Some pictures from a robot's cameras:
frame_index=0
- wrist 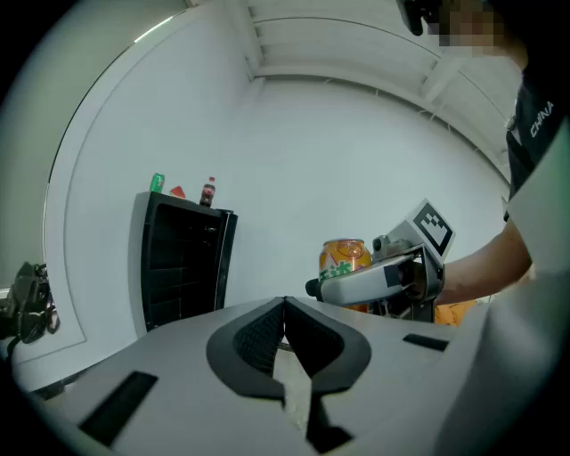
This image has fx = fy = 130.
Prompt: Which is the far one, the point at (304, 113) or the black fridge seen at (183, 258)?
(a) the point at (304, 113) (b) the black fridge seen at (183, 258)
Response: (a) the point at (304, 113)

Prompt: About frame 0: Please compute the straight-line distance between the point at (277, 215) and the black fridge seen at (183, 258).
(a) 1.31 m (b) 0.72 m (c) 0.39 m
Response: (b) 0.72 m

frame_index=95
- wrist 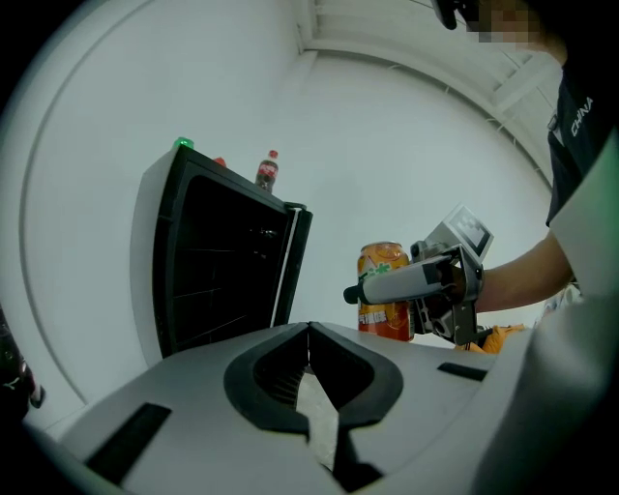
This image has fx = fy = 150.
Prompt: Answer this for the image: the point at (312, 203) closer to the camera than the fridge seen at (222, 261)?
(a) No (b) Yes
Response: (a) No

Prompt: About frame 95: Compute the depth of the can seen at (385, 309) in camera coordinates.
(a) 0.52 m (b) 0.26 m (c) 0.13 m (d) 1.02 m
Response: (c) 0.13 m

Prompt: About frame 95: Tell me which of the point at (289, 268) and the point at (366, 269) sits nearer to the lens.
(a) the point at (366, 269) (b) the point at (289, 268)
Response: (a) the point at (366, 269)

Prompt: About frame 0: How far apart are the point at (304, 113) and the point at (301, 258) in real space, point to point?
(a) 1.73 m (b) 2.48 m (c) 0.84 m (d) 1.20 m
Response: (d) 1.20 m

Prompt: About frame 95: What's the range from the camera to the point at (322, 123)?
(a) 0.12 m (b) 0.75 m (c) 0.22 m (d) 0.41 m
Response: (b) 0.75 m

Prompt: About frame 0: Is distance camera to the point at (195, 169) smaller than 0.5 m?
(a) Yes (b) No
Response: (b) No

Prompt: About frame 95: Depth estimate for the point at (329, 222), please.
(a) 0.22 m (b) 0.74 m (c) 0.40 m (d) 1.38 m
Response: (b) 0.74 m

